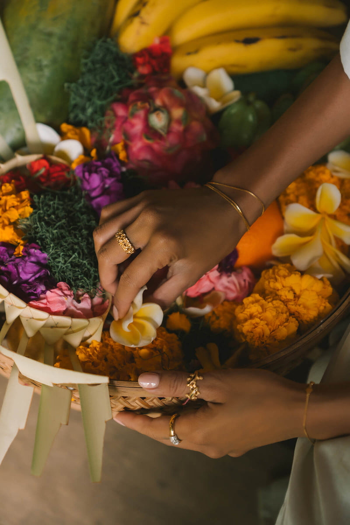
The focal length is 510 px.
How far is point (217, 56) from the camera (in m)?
0.597
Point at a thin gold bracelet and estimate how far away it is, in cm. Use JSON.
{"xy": [305, 410], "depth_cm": 42.5}
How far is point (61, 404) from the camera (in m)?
0.439
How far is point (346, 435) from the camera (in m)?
0.433
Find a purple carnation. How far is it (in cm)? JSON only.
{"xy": [101, 181], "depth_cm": 49.2}
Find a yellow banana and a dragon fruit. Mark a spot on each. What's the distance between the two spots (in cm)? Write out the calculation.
Yellow banana: pixel (255, 50), depth ≈ 59.7 cm
Dragon fruit: pixel (162, 131), depth ≈ 50.9 cm
Gap across the image ≈ 16.0 cm
Depth gap = 59.7 - 50.9 = 8.8 cm
Total distance = √(gap across the image² + depth gap²) = √(16.0² + 8.8²) = 18.3 cm
